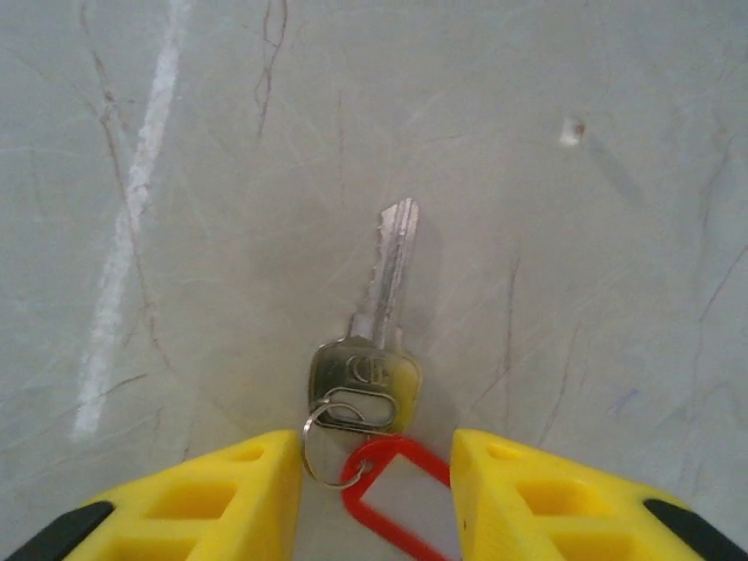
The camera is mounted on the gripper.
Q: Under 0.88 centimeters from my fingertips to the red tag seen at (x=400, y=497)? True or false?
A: false
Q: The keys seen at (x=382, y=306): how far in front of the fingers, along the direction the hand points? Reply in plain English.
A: In the gripper's forward direction, the gap from the tips to the keys seen at (x=382, y=306) measures 22 millimeters.
